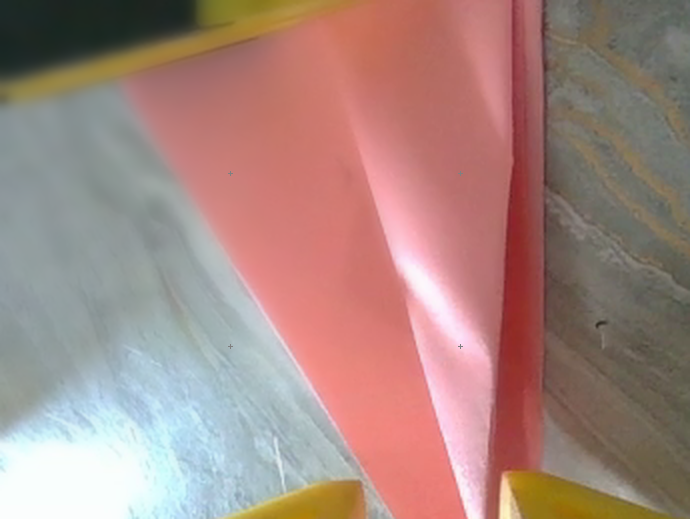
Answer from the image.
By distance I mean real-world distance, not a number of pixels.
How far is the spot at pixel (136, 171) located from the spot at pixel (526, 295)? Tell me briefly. Around 95 mm, point to point.
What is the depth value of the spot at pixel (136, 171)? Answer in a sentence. It's roughly 167 mm from the lens.
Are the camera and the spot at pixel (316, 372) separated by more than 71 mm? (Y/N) Y
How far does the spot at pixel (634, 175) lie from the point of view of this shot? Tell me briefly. Close to 91 mm.
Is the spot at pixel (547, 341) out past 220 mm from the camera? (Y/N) N
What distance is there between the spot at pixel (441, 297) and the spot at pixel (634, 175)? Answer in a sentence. I get 35 mm.
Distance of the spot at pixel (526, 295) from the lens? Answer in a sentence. It's roughly 104 mm from the lens.
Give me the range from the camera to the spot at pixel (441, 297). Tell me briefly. Looks like 114 mm.
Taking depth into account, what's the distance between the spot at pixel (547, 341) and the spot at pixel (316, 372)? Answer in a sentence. My estimate is 48 mm.
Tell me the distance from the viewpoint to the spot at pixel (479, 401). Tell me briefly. Approximately 112 mm.
